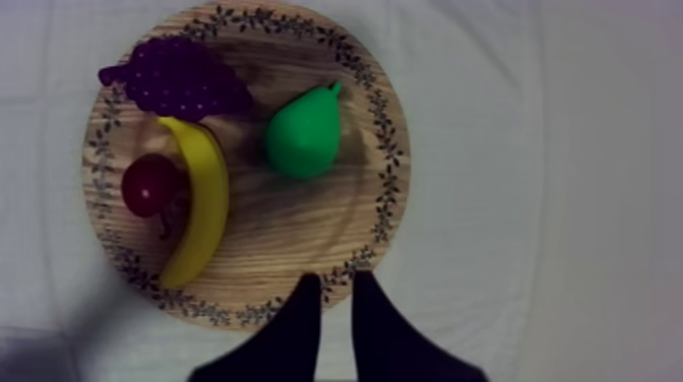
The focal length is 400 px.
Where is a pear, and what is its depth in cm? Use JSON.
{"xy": [303, 137], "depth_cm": 32.5}
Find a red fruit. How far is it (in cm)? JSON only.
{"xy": [150, 185], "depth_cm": 28.9}
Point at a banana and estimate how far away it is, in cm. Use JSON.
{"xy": [198, 208], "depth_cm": 31.5}
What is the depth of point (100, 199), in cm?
30.3
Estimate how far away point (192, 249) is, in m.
0.32
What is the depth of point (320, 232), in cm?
38.1
